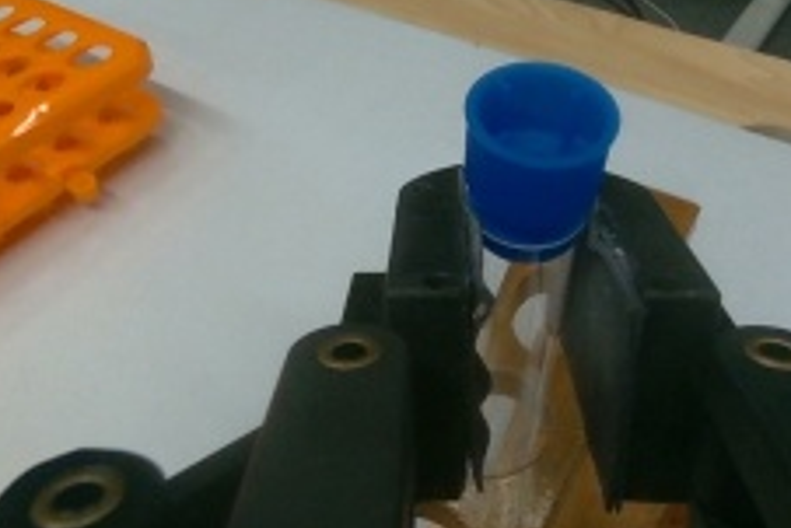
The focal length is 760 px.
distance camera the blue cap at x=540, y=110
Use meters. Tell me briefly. Seen from the camera, the blue cap at x=540, y=110 lies at a depth of 0.073m.
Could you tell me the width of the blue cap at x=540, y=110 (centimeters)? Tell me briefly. A gripper closing on the blue cap at x=540, y=110 needs an opening of about 1.3cm.
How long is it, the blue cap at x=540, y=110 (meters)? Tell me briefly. The longest visible dimension of the blue cap at x=540, y=110 is 0.020m.
